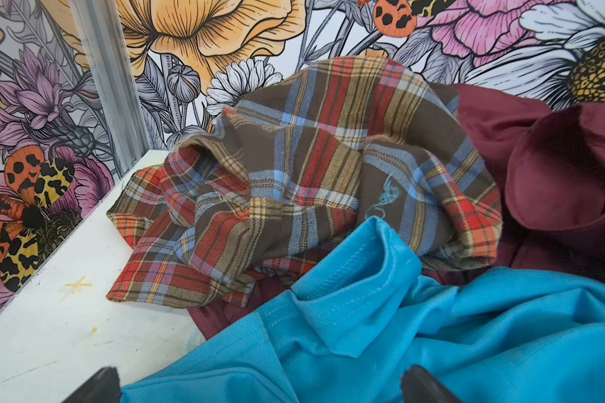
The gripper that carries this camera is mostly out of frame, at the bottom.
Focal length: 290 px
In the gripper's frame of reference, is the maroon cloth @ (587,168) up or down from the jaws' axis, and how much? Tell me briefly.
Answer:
Go 3.3 centimetres up.
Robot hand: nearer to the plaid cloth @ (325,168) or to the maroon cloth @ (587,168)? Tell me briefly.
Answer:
Should be the plaid cloth.
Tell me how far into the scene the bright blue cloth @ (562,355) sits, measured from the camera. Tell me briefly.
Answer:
Roughly 13.9 centimetres.
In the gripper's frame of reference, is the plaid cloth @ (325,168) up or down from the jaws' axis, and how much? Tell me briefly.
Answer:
Shift 2.5 centimetres up.
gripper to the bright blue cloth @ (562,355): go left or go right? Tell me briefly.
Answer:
Going by the photo, right.
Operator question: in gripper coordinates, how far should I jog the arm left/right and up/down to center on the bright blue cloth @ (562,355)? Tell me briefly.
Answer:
The gripper should go 14.5 centimetres right and 2.9 centimetres down.
